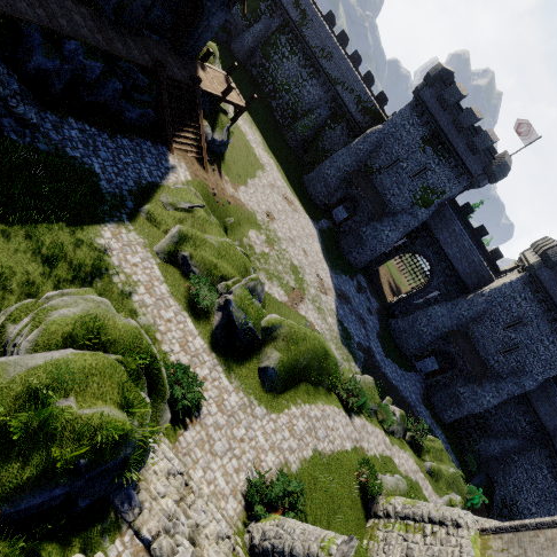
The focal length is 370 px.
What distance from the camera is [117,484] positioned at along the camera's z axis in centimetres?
805

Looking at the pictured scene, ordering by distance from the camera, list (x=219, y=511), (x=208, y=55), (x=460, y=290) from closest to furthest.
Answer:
(x=219, y=511) < (x=208, y=55) < (x=460, y=290)

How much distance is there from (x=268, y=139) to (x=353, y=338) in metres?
23.6

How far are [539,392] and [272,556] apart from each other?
37.5 meters

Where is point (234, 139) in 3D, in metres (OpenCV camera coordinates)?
(-4.09, -12.70, 34.02)

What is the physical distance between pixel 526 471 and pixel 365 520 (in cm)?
2894

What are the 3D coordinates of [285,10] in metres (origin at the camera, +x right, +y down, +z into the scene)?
(0.79, -31.20, 44.21)

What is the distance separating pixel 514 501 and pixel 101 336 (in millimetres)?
42175

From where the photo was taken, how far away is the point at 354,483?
53.7 feet

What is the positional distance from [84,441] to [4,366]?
7.13 feet

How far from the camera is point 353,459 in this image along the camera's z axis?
61.1 ft

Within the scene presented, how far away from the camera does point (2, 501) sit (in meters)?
5.96

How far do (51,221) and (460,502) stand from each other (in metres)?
23.1

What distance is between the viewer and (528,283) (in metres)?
34.7

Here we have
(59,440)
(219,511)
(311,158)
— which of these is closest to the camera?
(59,440)

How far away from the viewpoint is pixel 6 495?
5985mm

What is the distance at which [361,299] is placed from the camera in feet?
128

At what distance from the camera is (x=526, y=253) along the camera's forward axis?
41.0 meters

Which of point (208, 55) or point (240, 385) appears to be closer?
point (240, 385)

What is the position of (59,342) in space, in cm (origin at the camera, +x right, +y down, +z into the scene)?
(-545, 158, 890)

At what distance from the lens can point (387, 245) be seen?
133 ft

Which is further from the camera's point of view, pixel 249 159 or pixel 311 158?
pixel 311 158

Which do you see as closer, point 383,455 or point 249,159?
point 383,455
